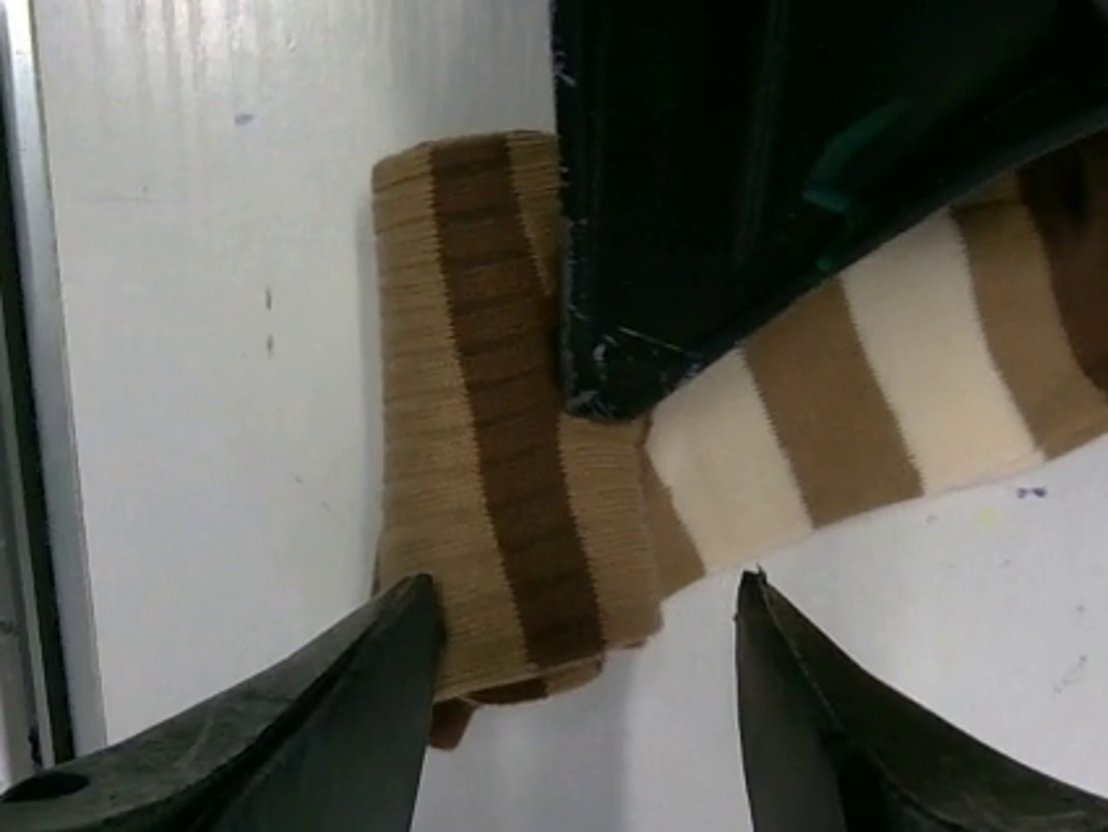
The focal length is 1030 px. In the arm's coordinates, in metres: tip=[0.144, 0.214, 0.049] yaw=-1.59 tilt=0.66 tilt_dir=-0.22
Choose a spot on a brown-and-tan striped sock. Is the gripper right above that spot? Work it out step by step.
Brown-and-tan striped sock: pixel (1020, 324)
Going straight down, the gripper lands at: (581, 594)
Offset right in the image ≈ 0.086 m
Offset up in the image ≈ 0.036 m
Image right, in the arm's axes = (cos(yaw), sin(yaw)) = (cos(-1.59), sin(-1.59)) = (-0.019, -1.000)
Image up, in the arm's axes = (-sin(yaw), cos(yaw)) = (1.000, -0.019)
Move = offset right × image right + offset up × image up = 0.086 × (-0.019, -1.000) + 0.036 × (1.000, -0.019) = (0.034, -0.087) m
New position = tip + move = (0.144, 0.214) + (0.034, -0.087) = (0.178, 0.127) m
Length of the move = √(0.034² + (-0.087)²) = 0.093 m
Lined up (within 0.02 m)? 0.093 ≥ 0.02, so no
